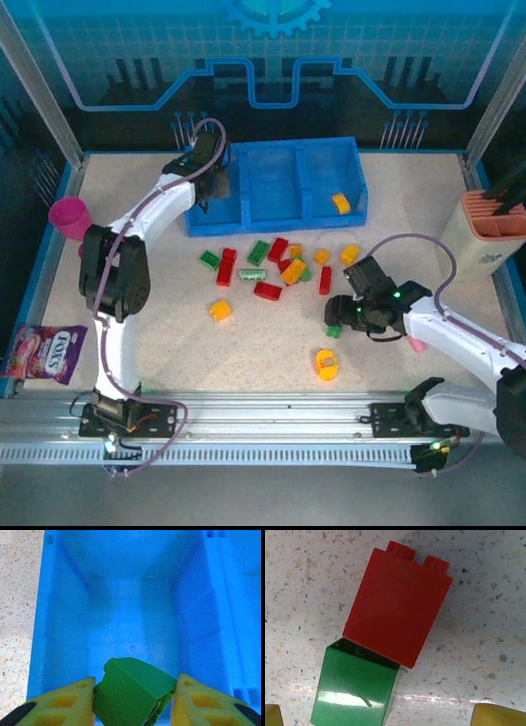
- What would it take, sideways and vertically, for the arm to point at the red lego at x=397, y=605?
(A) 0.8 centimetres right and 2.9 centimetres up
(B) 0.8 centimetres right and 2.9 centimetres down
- (A)
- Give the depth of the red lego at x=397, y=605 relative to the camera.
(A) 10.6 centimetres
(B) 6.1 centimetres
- (A)
